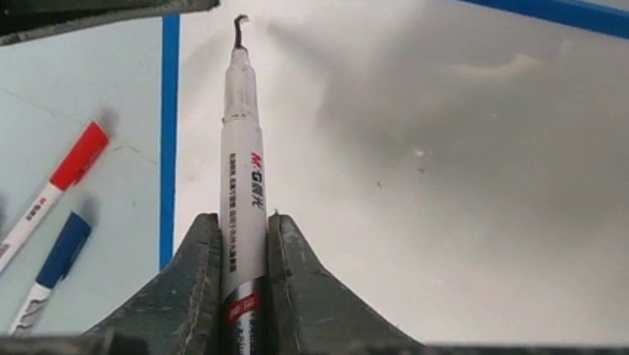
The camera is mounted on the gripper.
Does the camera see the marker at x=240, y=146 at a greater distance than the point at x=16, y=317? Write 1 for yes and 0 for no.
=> 0
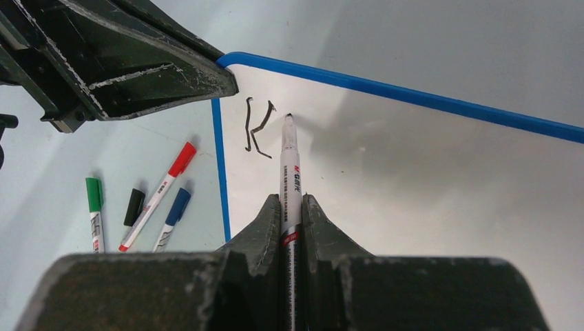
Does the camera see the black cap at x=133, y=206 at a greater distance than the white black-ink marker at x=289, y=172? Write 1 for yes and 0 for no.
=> 1
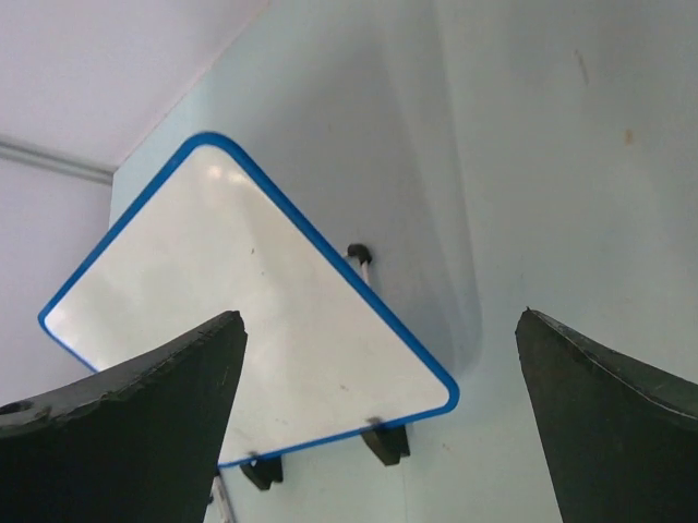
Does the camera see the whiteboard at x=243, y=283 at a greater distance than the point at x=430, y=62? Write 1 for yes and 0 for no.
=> 0
